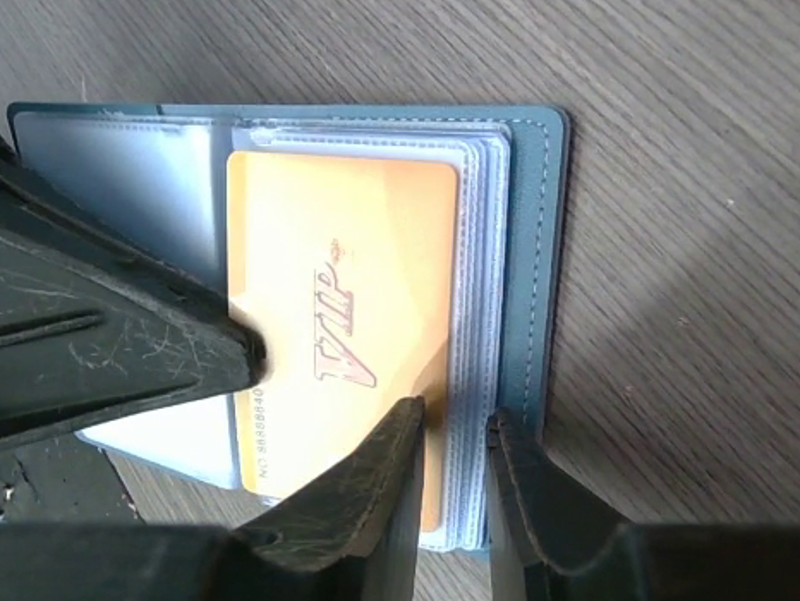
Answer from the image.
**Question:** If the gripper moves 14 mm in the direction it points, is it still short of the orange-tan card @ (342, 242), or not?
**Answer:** Yes.

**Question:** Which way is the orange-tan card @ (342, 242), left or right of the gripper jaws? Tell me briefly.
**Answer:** Measured against the claw, the orange-tan card @ (342, 242) lies left.

